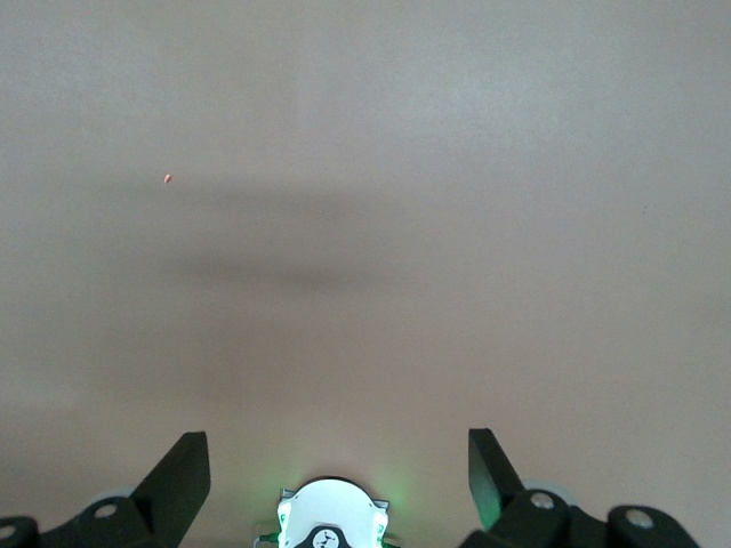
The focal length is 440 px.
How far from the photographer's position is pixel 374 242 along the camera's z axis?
23.93 inches

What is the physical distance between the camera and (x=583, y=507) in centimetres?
72.0

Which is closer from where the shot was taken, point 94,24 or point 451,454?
point 94,24

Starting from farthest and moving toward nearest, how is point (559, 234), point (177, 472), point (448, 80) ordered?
point (559, 234) → point (448, 80) → point (177, 472)

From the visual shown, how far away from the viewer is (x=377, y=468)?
0.719 meters

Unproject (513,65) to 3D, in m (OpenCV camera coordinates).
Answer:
(0.176, -0.256, 0.534)

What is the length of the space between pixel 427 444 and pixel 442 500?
0.114m

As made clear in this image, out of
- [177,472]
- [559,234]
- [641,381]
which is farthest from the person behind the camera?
[641,381]

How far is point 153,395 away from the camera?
2.289 feet

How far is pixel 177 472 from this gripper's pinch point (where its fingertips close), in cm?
5.9

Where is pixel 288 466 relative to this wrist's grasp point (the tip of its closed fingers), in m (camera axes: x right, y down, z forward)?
(-0.121, 0.255, 0.562)

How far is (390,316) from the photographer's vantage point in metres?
0.638

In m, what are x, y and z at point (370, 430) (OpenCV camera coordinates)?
(0.004, 0.246, 0.698)

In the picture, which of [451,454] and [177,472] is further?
[451,454]

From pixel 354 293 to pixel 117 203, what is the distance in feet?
1.160

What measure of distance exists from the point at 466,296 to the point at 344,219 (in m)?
0.202

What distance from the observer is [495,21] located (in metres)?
0.520

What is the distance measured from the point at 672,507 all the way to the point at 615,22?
73.0 cm

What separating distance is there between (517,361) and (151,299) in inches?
21.58

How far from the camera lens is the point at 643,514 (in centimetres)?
9.6

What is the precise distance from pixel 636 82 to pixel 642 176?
0.115 meters

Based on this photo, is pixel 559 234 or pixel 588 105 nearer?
pixel 588 105

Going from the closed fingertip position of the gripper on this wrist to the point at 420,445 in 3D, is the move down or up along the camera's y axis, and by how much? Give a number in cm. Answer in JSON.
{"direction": "down", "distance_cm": 21.1}

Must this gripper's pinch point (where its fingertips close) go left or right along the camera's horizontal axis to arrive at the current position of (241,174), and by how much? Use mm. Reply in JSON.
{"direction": "left", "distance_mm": 159}

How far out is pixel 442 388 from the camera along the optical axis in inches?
26.33

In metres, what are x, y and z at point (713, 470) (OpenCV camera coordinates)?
(0.539, 0.306, 0.686)

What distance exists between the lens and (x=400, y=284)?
2.045 feet
